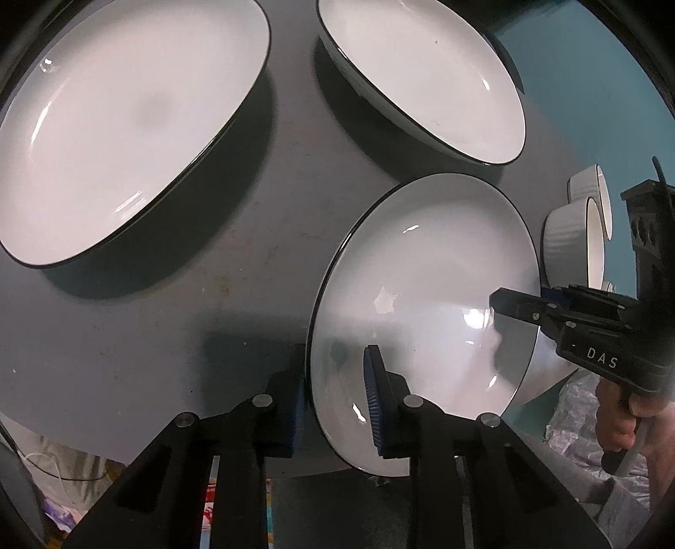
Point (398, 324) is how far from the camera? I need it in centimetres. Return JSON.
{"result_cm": 13.5}
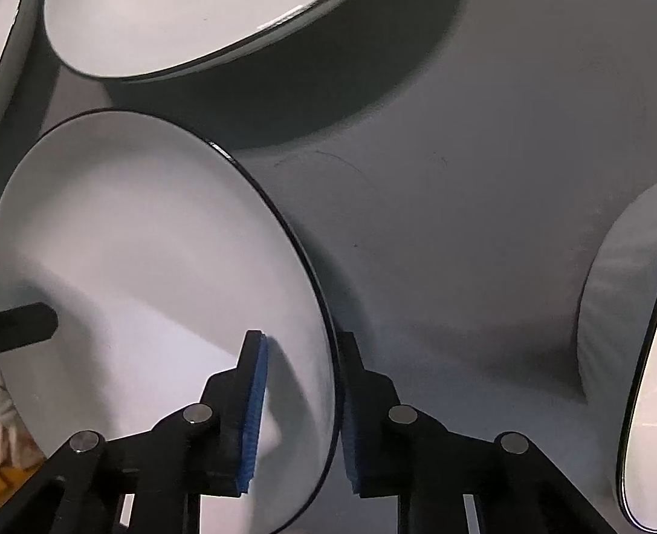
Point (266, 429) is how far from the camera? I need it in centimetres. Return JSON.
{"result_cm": 12.3}
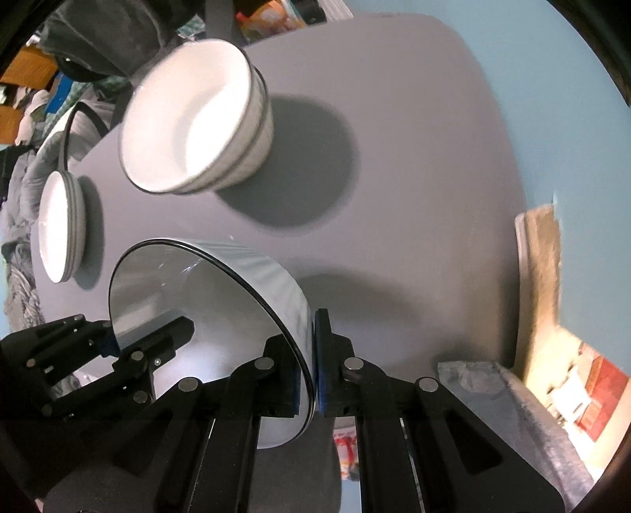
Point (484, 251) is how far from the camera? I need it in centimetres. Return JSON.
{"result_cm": 19.5}
